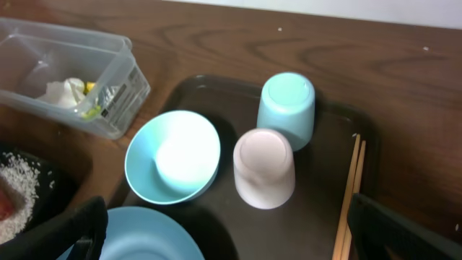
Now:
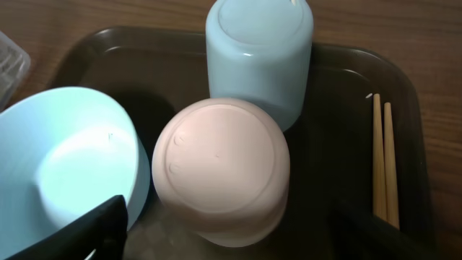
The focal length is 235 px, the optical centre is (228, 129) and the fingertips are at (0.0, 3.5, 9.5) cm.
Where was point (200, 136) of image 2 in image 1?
[255, 144]
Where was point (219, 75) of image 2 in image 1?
[265, 116]
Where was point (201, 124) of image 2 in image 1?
[256, 139]
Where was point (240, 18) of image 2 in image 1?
[278, 91]
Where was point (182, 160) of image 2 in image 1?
[247, 153]
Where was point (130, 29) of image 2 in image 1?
[212, 76]
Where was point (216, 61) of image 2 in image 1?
[264, 110]
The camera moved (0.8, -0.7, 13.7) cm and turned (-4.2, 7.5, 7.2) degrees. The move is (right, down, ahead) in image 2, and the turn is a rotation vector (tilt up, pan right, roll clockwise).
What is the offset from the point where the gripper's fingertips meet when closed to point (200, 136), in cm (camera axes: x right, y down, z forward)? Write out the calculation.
Same point in image 1: (255, 144)
Lens distortion: small
Corrected for the turn = (255, 144) rotated by (4.2, -7.5, -7.2) degrees = (225, 125)
Parallax in x = 225 − 200 = 25 px
Pixels from centre = 225 − 228 = -3 px
Depth = (focal length × move right − pixels from centre × move ahead) / parallax = (235 × 0.8 − (-3) × 13.7) / 25 = (188 − (-41.1)) / 25 = 229.1 / 25 = 9.2 cm
Right of the camera = (x − centre x) × depth / focal length = (200 − 228) × 9.2 / 235 = -1.1 cm
Down from the camera = (y − centre y) × depth / focal length = (136 − 129) × 9.2 / 235 = 0.3 cm
From the fingertips = (right, down, depth) − fingertips = (-1.1, 0.3, 9.2) − (0.0, 3.5, 9.5) = (-1.1, -3.2, -0.3) cm
Would closing now pinch that exact spot? no
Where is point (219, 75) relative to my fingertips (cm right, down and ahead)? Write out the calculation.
Same point in image 1: (265, 116)
Lens distortion: small
Corrected for the turn = (265, 116) rotated by (4.2, -7.5, -7.2) degrees = (231, 96)
Parallax in y = 96 − 75 = 21 px
Pixels from centre = 96 − 129 = -33 px
Depth = (focal length × move down − pixels from centre × move ahead) / parallax = (235 × (-0.7) − (-33) × 13.7) / 21 = (-164.5 − (-452.1)) / 21 = 287.6 / 21 = 13.7 cm
Right of the camera = (x − centre x) × depth / focal length = (219 − 228) × 13.7 / 235 = -0.5 cm
Down from the camera = (y − centre y) × depth / focal length = (75 − 129) × 13.7 / 235 = -3.1 cm
From the fingertips = (right, down, depth) − fingertips = (-0.5, -3.1, 13.7) − (0.0, 3.5, 9.5) = (-0.5, -6.6, 4.2) cm
Would closing now pinch that exact spot? no
